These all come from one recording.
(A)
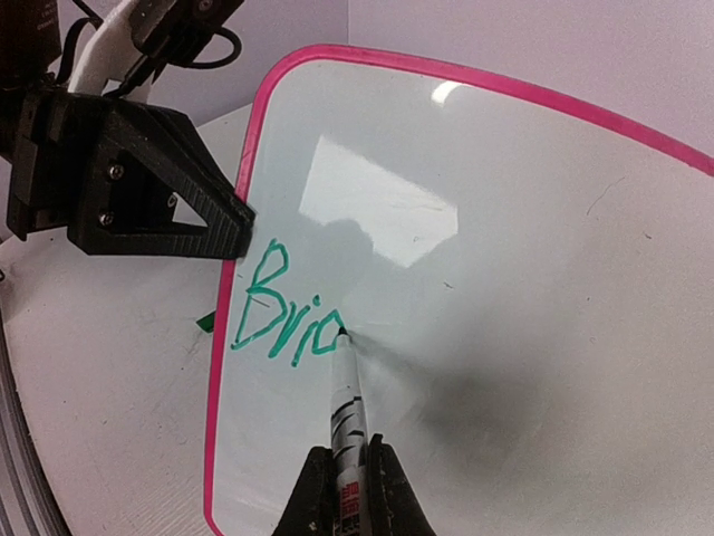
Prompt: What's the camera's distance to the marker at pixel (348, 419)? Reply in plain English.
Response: About 0.101 meters from the camera.

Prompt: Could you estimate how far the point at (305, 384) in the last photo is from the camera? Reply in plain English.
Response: It's roughly 0.148 meters from the lens.

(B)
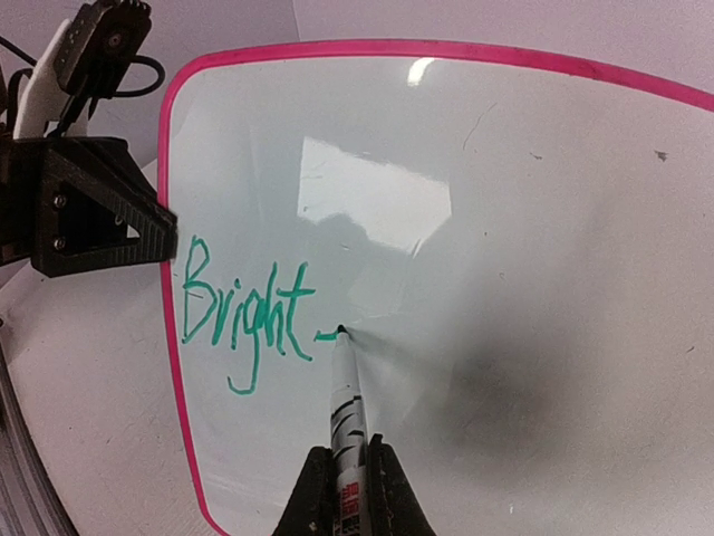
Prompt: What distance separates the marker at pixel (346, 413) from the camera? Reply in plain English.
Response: The marker at pixel (346, 413) sits about 0.101 meters away.

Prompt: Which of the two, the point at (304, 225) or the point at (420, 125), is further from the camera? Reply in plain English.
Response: The point at (304, 225) is the more distant one.

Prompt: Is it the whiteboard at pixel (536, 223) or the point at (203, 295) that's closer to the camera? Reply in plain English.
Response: I'd say the whiteboard at pixel (536, 223).

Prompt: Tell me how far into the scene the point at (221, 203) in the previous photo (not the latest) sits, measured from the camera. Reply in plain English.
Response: I'd say 0.137 meters.

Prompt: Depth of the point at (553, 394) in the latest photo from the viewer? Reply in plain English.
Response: Maybe 0.116 meters.

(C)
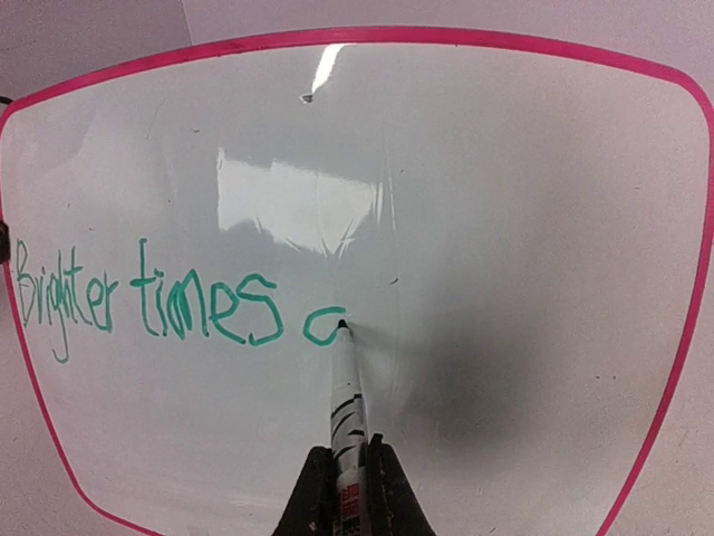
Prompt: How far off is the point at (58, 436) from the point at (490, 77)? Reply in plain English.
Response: About 0.304 meters.

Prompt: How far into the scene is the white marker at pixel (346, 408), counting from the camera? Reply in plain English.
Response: The camera is 0.099 meters from the white marker at pixel (346, 408).

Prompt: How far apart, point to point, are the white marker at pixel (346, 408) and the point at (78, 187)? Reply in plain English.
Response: 0.145 meters or so.

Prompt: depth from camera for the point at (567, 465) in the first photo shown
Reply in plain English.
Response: The point at (567, 465) in the first photo shown sits about 0.116 meters away.

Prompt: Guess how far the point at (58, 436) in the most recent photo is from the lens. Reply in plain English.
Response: About 0.189 meters.

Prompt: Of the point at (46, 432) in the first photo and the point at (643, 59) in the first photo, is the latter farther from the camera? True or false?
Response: True.

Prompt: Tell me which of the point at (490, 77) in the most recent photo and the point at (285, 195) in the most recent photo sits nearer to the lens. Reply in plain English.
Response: The closer one is the point at (490, 77) in the most recent photo.

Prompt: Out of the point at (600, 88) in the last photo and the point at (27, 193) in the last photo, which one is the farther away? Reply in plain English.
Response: The point at (27, 193) in the last photo.

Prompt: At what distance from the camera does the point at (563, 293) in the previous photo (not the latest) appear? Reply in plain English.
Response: I'd say 0.107 meters.

